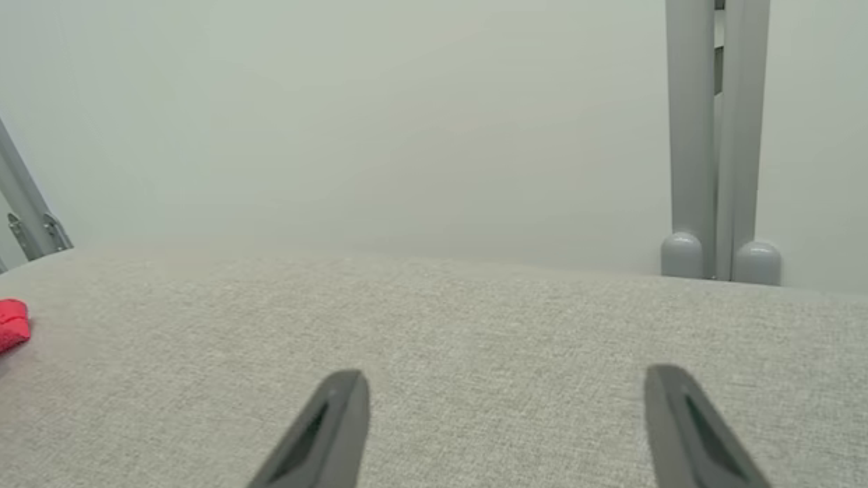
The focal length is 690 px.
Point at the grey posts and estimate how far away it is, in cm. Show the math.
Position in the image: (688, 44)
Edge pixels: (668, 58), (768, 58)
Size in the image = 768 - 668 = 100 px
Real size ≈ 7.7 cm
Depth = focal length × real size / size in the image = 690 × 7.7 / 100 = 53.1 cm
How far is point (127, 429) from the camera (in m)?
0.30
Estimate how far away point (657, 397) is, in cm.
10.2
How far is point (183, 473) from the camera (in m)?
0.27
